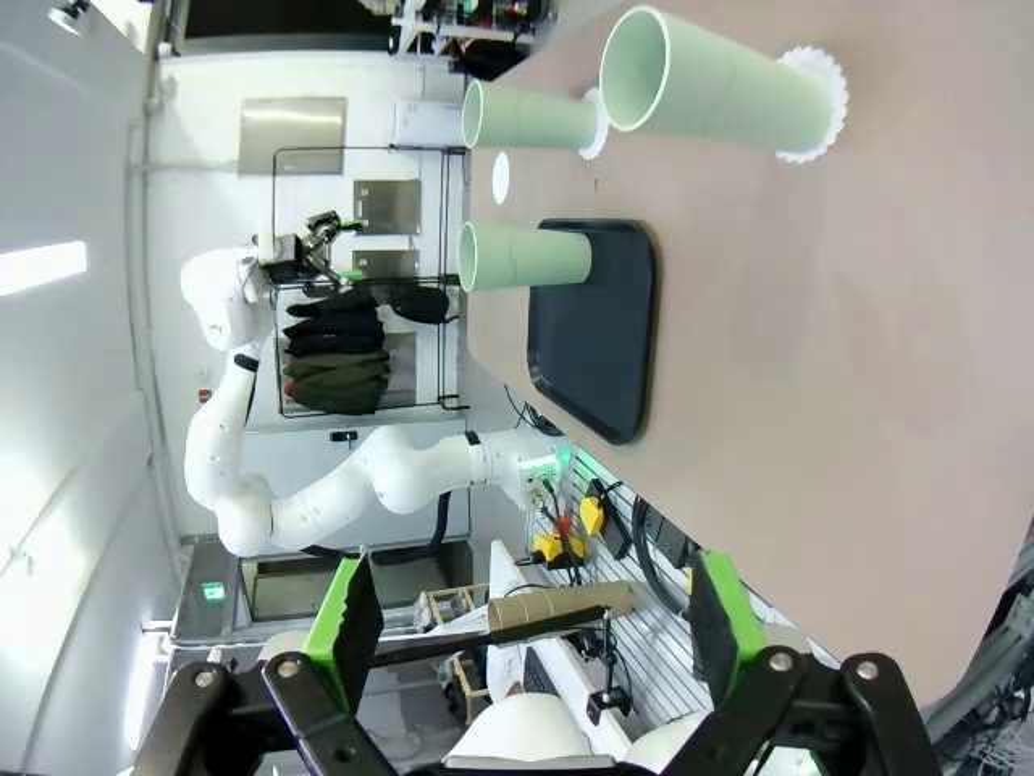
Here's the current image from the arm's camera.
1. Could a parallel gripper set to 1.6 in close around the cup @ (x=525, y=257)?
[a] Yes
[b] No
b
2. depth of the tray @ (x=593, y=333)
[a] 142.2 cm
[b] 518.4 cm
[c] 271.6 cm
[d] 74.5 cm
d
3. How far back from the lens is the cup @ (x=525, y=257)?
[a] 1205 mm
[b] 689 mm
b
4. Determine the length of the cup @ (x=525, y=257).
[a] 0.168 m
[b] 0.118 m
a
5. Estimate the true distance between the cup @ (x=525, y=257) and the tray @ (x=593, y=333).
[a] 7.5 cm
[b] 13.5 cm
b
